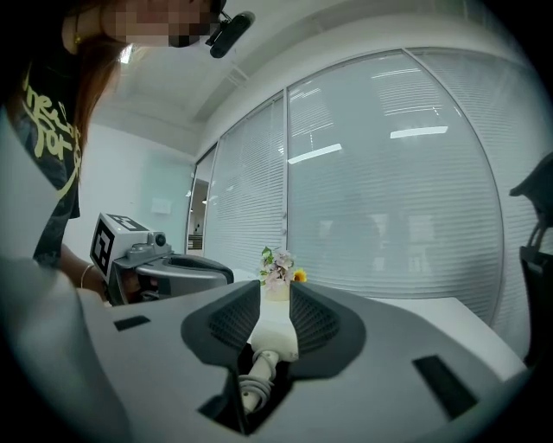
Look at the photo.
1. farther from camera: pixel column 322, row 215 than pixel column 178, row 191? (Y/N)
N
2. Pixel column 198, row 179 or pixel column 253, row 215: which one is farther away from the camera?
pixel column 198, row 179
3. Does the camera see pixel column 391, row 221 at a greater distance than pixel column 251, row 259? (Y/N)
N
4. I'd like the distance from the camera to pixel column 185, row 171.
76.3 inches
